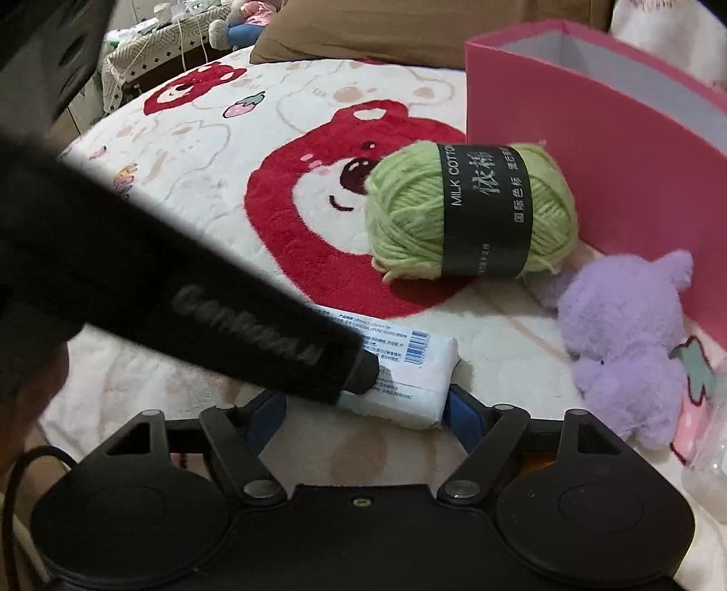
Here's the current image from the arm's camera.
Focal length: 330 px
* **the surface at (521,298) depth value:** 171mm
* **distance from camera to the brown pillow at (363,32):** 373mm
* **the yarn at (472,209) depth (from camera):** 138mm
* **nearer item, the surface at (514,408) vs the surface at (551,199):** The surface at (514,408)
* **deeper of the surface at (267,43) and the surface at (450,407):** The surface at (267,43)
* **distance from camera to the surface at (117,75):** 694mm
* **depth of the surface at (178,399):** 153mm
